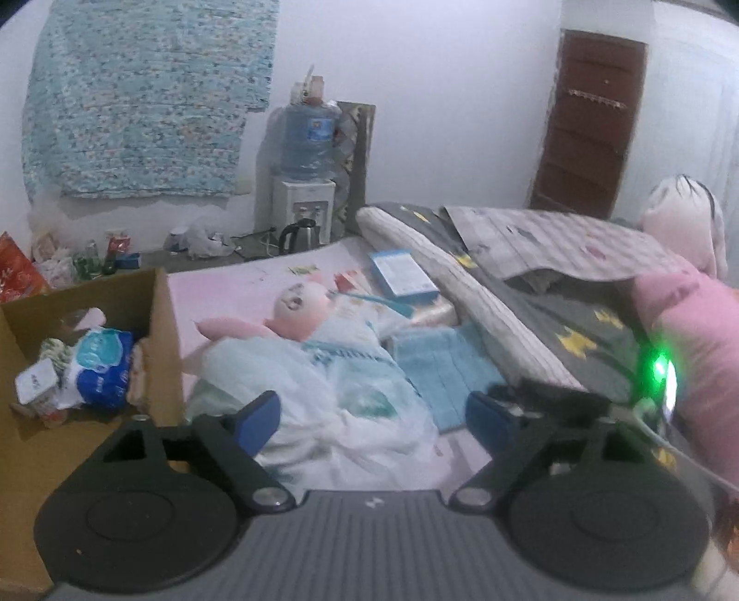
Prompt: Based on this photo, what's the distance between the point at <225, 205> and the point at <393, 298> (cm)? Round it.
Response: Roughly 157 cm

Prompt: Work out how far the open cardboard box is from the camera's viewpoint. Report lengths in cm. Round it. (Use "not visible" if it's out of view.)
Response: Roughly 31 cm

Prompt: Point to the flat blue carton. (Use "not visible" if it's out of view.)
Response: <402, 273>

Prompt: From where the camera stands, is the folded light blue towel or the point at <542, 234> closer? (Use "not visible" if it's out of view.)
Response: The folded light blue towel

